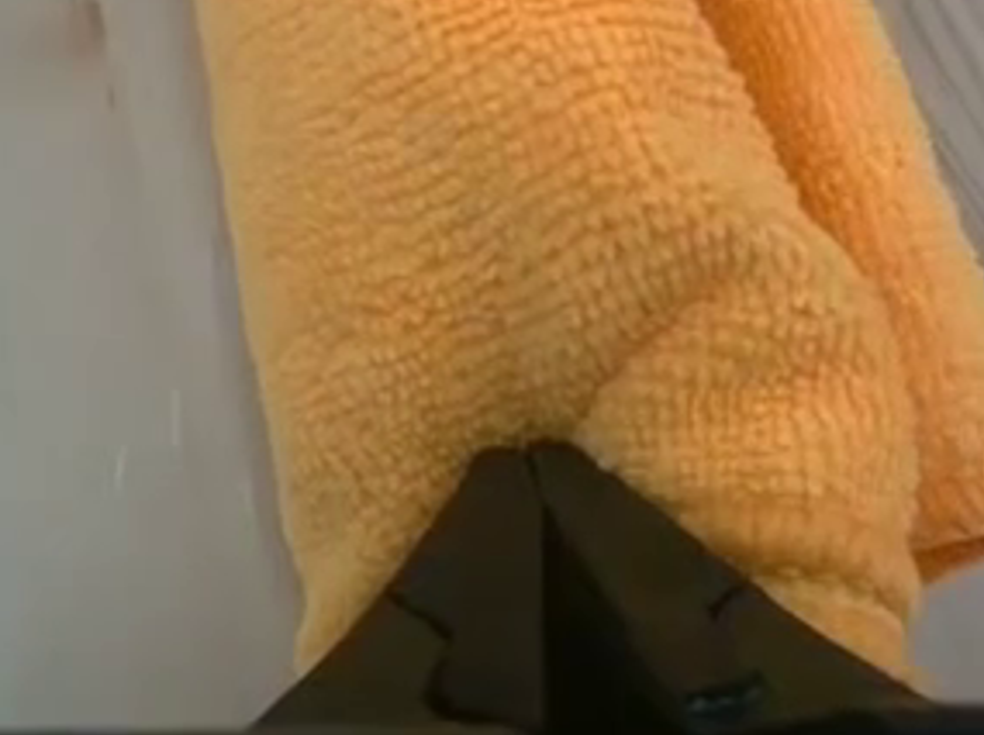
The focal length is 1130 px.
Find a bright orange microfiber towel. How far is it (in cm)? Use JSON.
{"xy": [592, 219], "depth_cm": 9.8}
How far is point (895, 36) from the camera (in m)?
0.130
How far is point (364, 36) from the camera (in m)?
0.107
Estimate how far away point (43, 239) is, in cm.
12.9
